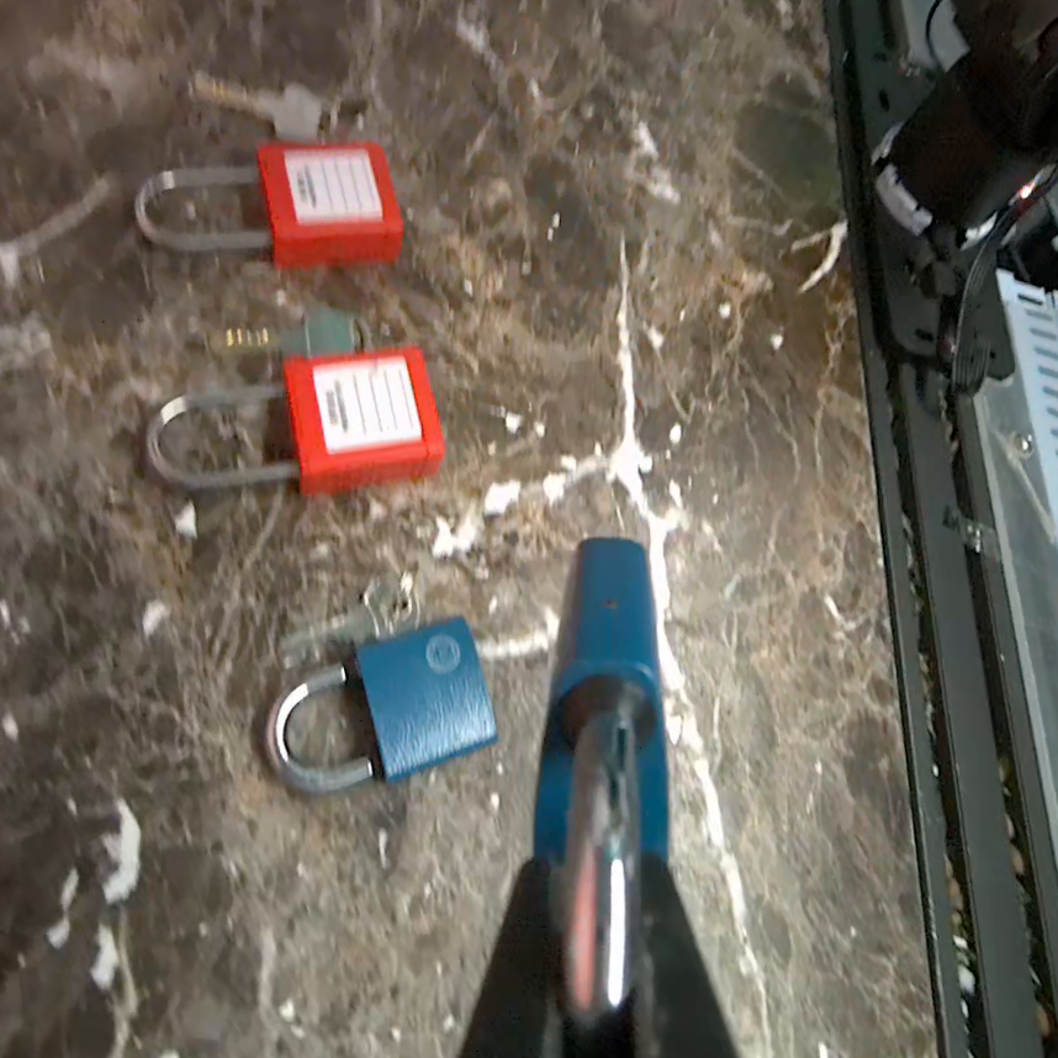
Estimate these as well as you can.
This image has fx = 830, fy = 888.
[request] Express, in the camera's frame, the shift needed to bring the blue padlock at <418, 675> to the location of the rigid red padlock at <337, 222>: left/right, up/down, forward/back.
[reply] 4.0 centimetres left; 13.6 centimetres up; 5.2 centimetres forward
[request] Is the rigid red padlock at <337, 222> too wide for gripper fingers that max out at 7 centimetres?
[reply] No
